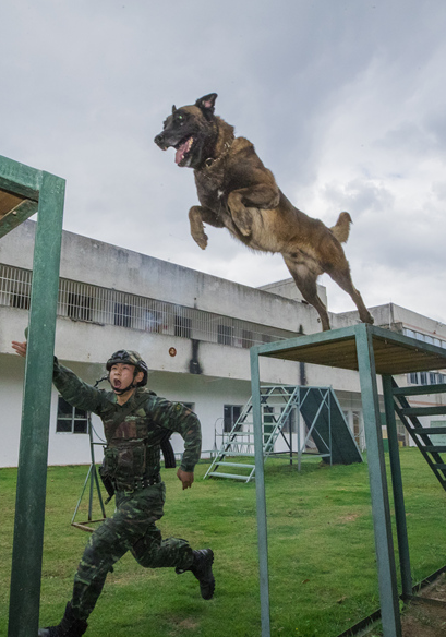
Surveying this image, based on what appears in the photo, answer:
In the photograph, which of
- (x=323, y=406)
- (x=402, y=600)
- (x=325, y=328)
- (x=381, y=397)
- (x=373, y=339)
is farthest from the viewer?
(x=381, y=397)

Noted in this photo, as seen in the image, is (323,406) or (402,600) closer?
(402,600)

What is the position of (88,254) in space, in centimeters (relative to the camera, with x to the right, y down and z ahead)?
(-349, -166, 1192)

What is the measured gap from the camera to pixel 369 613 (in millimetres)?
3114

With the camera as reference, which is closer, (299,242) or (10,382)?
(299,242)

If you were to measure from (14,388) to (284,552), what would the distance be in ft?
32.1

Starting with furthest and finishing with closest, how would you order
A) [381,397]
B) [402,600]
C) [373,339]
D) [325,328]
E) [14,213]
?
[381,397] → [325,328] → [402,600] → [373,339] → [14,213]

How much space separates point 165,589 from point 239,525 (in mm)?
2166

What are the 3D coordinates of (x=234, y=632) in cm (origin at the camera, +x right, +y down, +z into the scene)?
(7, 194, 284)

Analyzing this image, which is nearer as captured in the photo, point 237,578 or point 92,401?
point 92,401

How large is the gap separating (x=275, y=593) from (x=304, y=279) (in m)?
2.84

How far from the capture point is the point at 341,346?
10.3ft

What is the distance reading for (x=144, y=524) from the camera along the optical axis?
2.82 meters

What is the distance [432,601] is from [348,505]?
3343 mm

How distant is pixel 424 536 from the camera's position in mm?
5075

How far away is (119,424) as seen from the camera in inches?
118

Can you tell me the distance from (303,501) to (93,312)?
25.7 feet

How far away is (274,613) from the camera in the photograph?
308cm

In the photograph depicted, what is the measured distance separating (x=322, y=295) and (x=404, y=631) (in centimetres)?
1277

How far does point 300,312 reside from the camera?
16471 mm

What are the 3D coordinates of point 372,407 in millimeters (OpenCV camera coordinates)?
(839, 498, 2576)

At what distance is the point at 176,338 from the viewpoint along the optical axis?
45.3 feet

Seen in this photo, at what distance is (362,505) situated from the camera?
21.8 feet
